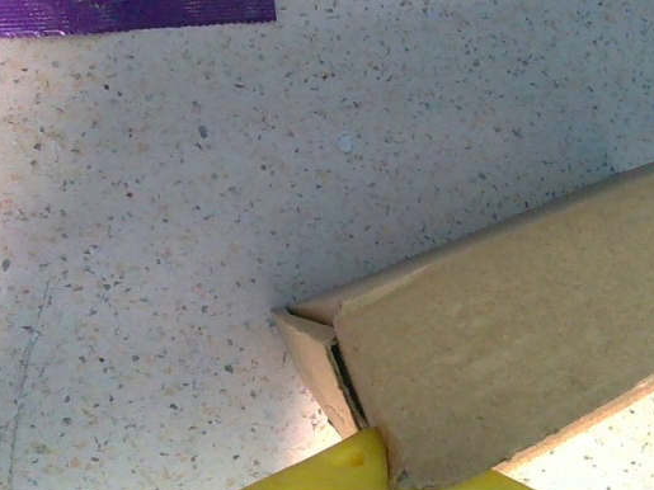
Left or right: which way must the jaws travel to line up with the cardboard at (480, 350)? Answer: Should be right.
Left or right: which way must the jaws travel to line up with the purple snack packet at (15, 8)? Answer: left
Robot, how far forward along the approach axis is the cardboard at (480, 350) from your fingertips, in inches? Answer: 0.4 in or so.
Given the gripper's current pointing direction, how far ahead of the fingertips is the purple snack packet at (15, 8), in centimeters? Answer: 14.5 cm or so.
